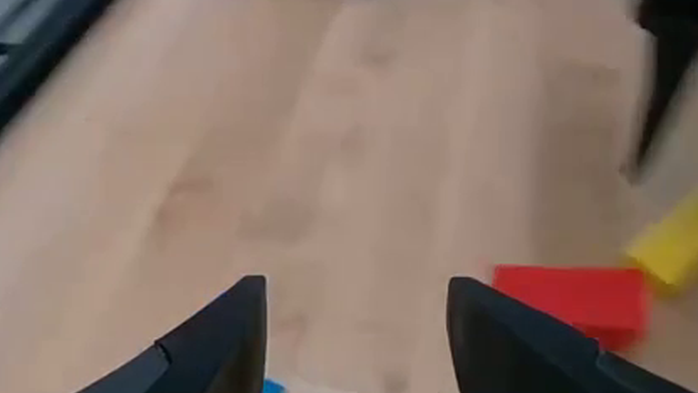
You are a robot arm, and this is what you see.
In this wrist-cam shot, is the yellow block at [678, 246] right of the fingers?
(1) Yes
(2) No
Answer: (1)
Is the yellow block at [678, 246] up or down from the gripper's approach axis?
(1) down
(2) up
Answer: (1)
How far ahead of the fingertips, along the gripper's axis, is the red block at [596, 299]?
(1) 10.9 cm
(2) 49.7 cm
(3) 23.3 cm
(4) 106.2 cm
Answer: (1)
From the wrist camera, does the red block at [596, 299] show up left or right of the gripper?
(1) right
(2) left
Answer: (1)
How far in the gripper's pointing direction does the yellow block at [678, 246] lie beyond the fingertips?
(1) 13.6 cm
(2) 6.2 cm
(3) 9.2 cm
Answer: (1)
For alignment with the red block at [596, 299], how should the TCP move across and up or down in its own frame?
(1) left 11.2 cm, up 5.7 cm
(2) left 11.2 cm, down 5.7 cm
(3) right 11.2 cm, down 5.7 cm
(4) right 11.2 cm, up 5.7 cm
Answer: (3)
